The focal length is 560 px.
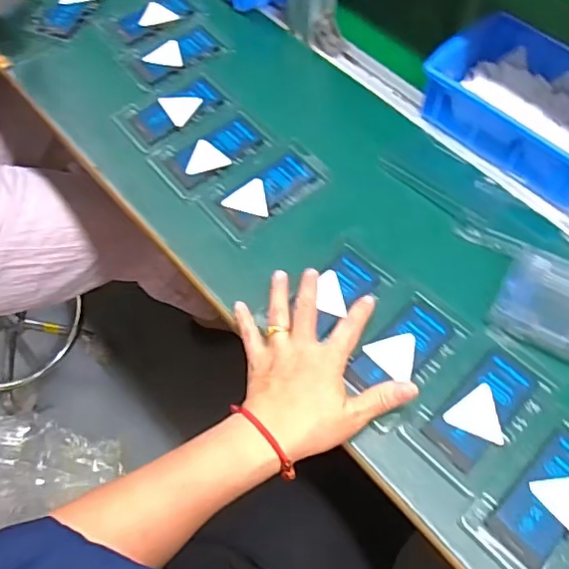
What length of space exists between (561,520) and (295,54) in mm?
545

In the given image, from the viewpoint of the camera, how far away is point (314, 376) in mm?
435

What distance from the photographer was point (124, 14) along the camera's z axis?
68.4 cm

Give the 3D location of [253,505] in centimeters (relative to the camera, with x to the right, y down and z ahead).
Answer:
(-3.0, 21.0, 53.4)

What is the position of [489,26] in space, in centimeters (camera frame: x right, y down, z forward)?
(22.6, -28.5, 62.3)

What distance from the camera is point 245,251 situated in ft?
1.77

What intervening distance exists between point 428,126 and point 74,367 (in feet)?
3.09

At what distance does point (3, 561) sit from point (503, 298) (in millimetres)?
424

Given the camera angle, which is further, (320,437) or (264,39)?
(264,39)

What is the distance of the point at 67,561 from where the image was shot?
7.99 inches

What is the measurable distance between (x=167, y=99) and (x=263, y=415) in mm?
387

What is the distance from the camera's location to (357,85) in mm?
642

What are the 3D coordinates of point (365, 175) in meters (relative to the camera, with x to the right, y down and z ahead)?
(0.082, -0.111, 0.573)

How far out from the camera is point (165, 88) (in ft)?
2.07

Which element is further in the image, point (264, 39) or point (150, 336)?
point (150, 336)

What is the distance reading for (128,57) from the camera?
65.2 centimetres

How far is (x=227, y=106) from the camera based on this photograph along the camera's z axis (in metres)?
0.62

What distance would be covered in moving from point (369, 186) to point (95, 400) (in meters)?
0.92

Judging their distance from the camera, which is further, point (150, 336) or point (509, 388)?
point (150, 336)

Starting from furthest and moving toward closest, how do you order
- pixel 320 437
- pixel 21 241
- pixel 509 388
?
pixel 21 241, pixel 509 388, pixel 320 437

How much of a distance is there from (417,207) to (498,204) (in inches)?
3.22

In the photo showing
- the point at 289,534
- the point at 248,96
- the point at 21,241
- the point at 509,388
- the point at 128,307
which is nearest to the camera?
the point at 509,388

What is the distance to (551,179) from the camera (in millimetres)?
544
